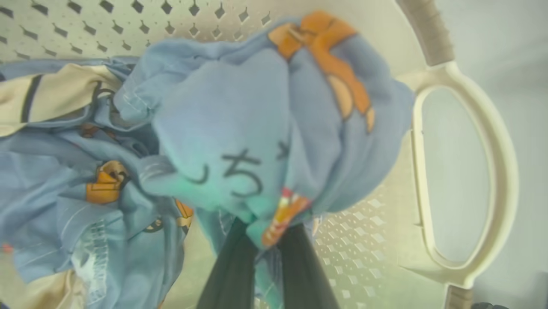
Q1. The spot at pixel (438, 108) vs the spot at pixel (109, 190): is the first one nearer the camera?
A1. no

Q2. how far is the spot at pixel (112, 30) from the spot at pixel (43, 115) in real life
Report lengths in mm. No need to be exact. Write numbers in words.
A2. sixty-nine millimetres

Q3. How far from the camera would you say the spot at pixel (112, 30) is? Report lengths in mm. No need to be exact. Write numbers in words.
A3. ninety-four millimetres

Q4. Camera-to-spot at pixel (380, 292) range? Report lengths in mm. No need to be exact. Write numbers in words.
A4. one hundred forty-five millimetres

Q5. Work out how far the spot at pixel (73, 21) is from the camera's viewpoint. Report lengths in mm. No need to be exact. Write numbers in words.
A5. eighty-three millimetres

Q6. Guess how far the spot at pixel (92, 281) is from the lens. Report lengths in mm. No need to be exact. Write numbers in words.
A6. one hundred twenty-one millimetres

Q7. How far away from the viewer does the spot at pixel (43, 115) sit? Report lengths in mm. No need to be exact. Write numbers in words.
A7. one hundred fourteen millimetres

